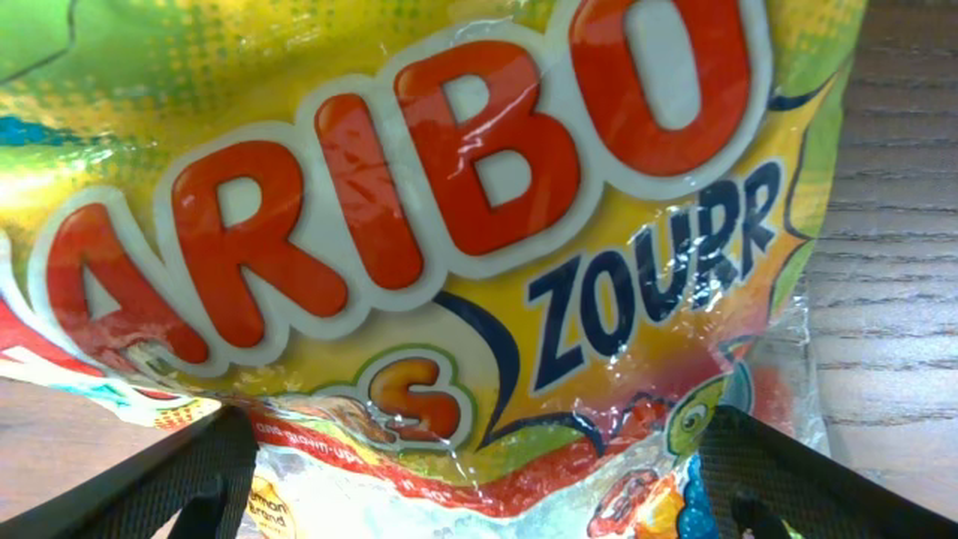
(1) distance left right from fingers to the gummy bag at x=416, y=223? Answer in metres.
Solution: Left 0.006 metres.
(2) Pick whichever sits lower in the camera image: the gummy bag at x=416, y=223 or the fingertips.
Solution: The fingertips.
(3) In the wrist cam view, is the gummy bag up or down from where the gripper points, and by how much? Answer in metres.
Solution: Up 0.053 metres.
